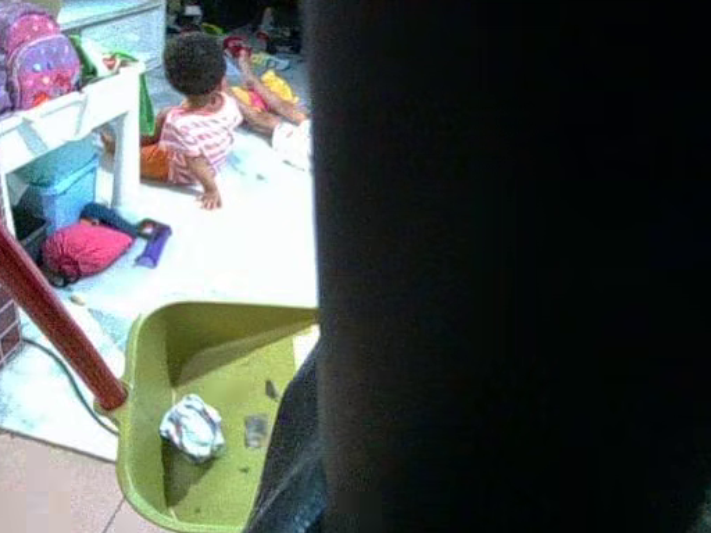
closer to viewer the crumpled scrap at (192, 425) vs the surface at (84, 106): crumpled scrap at (192, 425)
estimated depth of the surface at (31, 78) (inches): 37.8
camera range to the surface at (486, 449) (inches): 2.6
additional distance the surface at (74, 189) beyond the surface at (68, 122) (inches): 8.8
depth excess of the surface at (121, 131) over the surface at (636, 460) (inches): 48.1
est. distance the surface at (121, 131) to the crumpled scrap at (192, 425) (inches): 37.5
distance between the surface at (636, 460) and the surface at (31, 78) (inches): 44.0
